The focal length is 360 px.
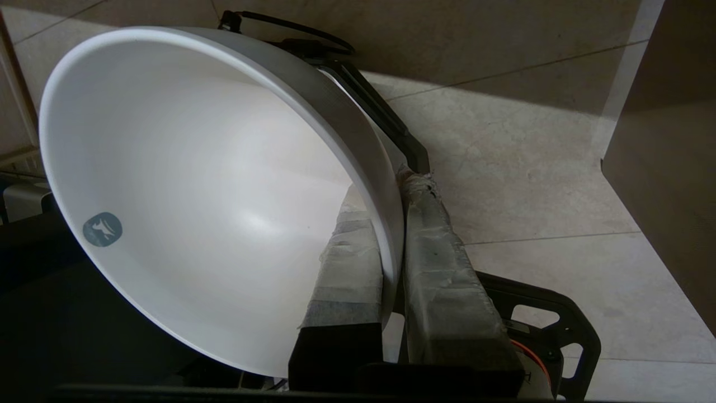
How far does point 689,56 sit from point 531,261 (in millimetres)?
457

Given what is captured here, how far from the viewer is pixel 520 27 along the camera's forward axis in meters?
0.568

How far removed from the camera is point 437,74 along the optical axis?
636mm

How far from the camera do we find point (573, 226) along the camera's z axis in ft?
2.286

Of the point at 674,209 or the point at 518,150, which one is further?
the point at 518,150

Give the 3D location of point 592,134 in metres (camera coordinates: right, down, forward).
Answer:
(0.395, -0.116, 0.610)

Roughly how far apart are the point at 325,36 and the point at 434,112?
0.236 m

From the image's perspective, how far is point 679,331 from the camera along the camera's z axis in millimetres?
738

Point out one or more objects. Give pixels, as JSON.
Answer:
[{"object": "white bowl", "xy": [196, 196]}]

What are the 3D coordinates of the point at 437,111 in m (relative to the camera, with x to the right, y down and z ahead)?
(0.142, -0.169, 0.665)

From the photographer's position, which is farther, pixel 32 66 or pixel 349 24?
pixel 32 66

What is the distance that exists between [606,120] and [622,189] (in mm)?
153

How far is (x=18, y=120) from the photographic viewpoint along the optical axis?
917mm

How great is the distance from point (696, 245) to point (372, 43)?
1.743 ft

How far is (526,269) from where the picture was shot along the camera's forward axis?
2.525 feet

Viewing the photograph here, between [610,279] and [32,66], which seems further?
[32,66]

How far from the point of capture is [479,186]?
71.1cm

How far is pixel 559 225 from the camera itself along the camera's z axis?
704mm
